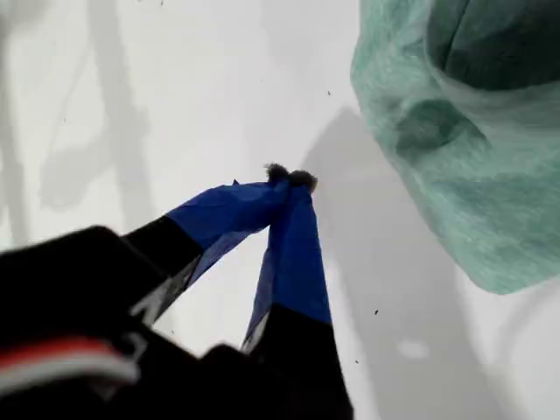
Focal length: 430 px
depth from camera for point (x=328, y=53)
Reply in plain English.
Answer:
Close to 214 millimetres.
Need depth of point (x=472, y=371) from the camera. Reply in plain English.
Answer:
199 millimetres or so.
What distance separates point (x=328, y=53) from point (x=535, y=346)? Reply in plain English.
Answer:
It comes to 162 millimetres.
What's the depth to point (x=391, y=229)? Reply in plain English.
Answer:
It's roughly 209 millimetres from the lens.
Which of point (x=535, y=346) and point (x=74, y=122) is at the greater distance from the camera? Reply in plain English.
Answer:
Point (x=74, y=122) is further away.
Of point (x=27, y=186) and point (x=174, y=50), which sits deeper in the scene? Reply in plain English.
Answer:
My answer is point (x=27, y=186).
